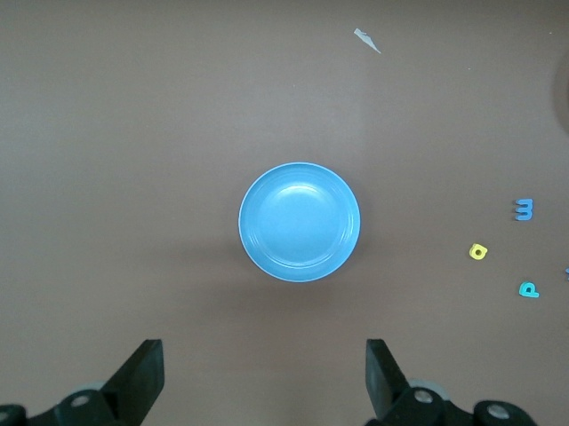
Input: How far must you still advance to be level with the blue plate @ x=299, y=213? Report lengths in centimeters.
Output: About 41.6 centimeters.
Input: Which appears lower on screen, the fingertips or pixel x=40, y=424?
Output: Pixel x=40, y=424.
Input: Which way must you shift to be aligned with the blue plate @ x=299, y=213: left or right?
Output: Right.
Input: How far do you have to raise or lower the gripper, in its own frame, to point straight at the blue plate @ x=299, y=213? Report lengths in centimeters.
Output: Up by 3.2 centimeters.
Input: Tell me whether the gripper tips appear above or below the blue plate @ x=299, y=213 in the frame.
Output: Below.
